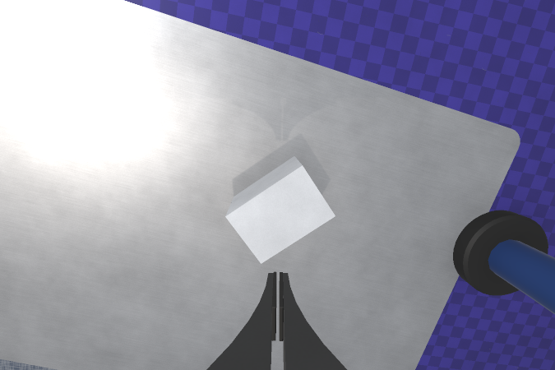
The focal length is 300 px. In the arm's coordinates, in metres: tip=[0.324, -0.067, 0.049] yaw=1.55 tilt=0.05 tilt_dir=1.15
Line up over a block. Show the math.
Block: pixel (278, 210)
Where the gripper would land: (272, 211)
Error right in the picture: about 0.005 m
Error up in the picture: about 0.001 m
Picture right, in the arm's axes = (cos(yaw), sin(yaw)) = (cos(1.55), sin(1.55)) = (0.021, 1.000)
Picture up, in the arm's axes = (-sin(yaw), cos(yaw)) = (-1.000, 0.021)
Move = error right * picture right + error up * picture up = 0.005 * (0.021, 1.000) + 0.001 * (-1.000, 0.021) = (-0.001, 0.005) m
Target = tip + move = (0.324, -0.067) + (-0.001, 0.005) = (0.323, -0.062) m
Length of the move = sqrt((-0.001)^2 + 0.005^2) = 0.005 m
Lined up already (within 0.02 m)? 0.005 < 0.02, so yes
